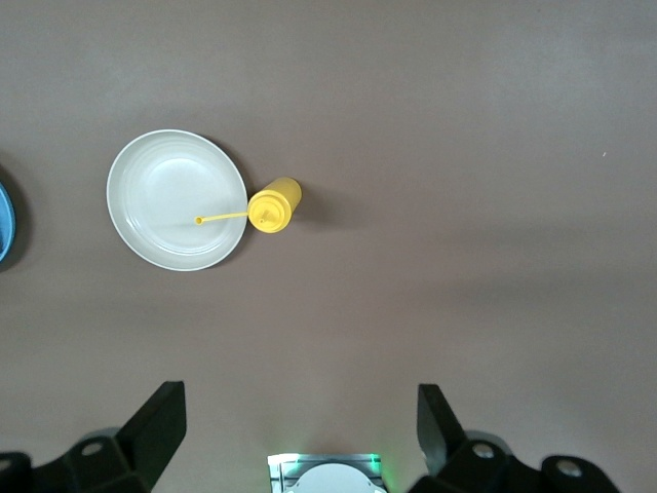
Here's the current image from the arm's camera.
How far back from the lens is the surface at (566, 249), in mm?
=> 573
What is the distance between the camera and the surface at (211, 338), in mm?
=> 633
Give me the range from the camera to the surface at (50, 407). Use mm.
=> 680
What depth does the camera see the surface at (82, 461) at, in mm?
=> 99
